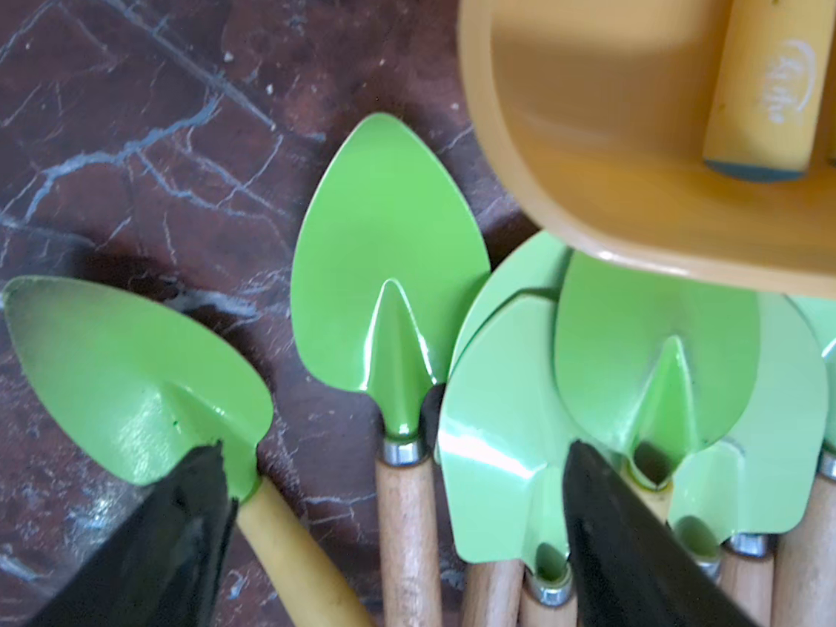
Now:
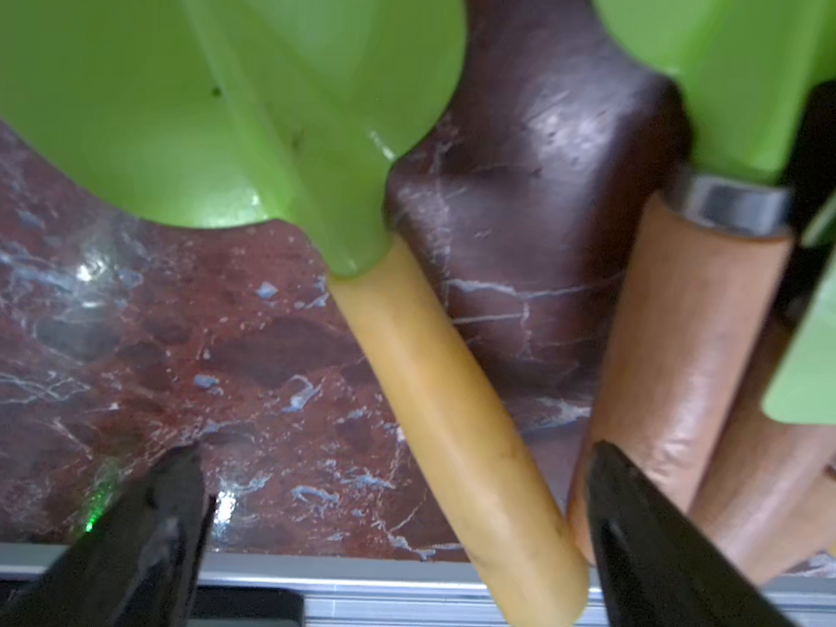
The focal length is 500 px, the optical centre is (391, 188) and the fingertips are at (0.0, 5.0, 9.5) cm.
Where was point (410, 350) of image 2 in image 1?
[272, 541]
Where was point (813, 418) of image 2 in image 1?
[488, 557]
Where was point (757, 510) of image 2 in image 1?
[486, 624]
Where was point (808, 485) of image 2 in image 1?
[516, 604]
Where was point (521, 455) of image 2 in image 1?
[346, 602]
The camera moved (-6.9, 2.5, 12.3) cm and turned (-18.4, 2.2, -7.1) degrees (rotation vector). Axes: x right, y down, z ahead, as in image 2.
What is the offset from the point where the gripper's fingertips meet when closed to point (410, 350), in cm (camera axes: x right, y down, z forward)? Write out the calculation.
Match in image 1: (272, 541)
Lens distortion: small
Without the rotation = (272, 541) rotated by (18.4, -2.2, 7.1) degrees = (242, 327)
Shift in x = 242 - 410 = -168 px
Pixels from centre = 242 - 391 = -149 px
Depth = (focal length * move right - pixels from centre * move ahead) / shift = (500 * (-6.9) - (-149) * 12.3) / (-168) = (-3450 - (-1832.7)) / (-168) = -1617.3 / (-168) = 9.6 cm
Right of the camera: about 0.4 cm
Down from the camera: about 2.9 cm
Offset = (right, down, depth) - fingertips = (0.4, 2.9, 9.6) - (0.0, 5.0, 9.5) = (0.4, -2.1, 0.1) cm
Is that point where the fingertips would close? no
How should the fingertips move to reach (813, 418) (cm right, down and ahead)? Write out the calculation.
Match in image 1: (488, 557)
Lens distortion: small
Without the rotation = (488, 557) rotated by (18.4, -2.2, 7.1) degrees = (425, 356)
Shift in x = 425 - 813 = -388 px
Pixels from centre = 425 - 391 = 34 px
Depth = (focal length * move right - pixels from centre * move ahead) / shift = (500 * (-6.9) - 34 * 12.3) / (-388) = (-3450 - 418.2) / (-388) = -3868.2 / (-388) = 10.0 cm
Right of the camera: about 8.5 cm
Down from the camera: about 4.3 cm
Offset = (right, down, depth) - fingertips = (8.5, 4.3, 10.0) - (0.0, 5.0, 9.5) = (8.5, -0.7, 0.5) cm
Is that point where the fingertips would close? no
